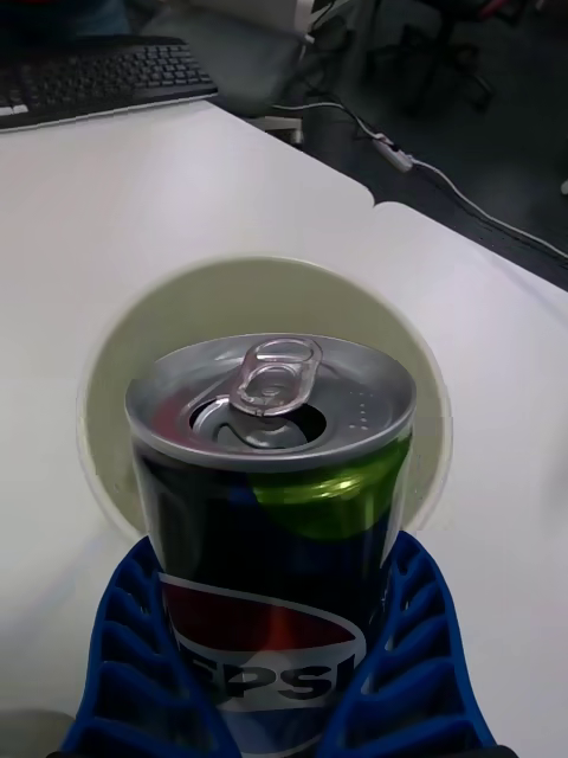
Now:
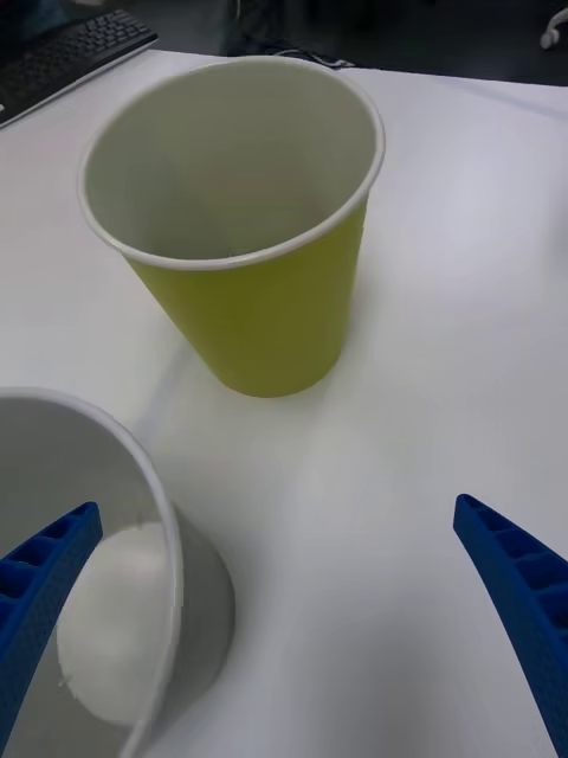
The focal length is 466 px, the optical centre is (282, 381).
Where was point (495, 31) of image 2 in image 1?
[524, 161]
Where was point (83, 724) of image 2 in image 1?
out of view
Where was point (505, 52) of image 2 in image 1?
[529, 184]
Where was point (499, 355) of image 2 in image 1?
[472, 601]
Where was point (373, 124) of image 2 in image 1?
[438, 420]
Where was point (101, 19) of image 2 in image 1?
[164, 49]
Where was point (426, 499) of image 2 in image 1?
out of view
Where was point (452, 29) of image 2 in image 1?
[489, 143]
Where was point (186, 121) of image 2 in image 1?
[228, 298]
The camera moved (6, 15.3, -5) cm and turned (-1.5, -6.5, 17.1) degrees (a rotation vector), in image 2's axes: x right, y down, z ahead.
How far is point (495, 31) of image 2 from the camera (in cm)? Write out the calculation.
Match in image 1: (524, 161)
Lens distortion: small
With the camera's turn undone = (524, 161) rotated by (1.5, 6.5, -17.1) degrees = (513, 57)
Disparity in y = 57 - 31 = 26 px
Pixels from centre = 57 - 381 = -324 px
Depth = (focal length * move down - pixels from centre * move ahead) / disparity = (466 * 15.3 - (-324) * (-5)) / 26 = (7129.8 - 1620) / 26 = 5509.8 / 26 = 211.9 cm
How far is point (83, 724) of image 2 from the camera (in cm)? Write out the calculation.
Match in image 1: out of view, so can't triangulate
Depth by eye ~ 34.9 cm
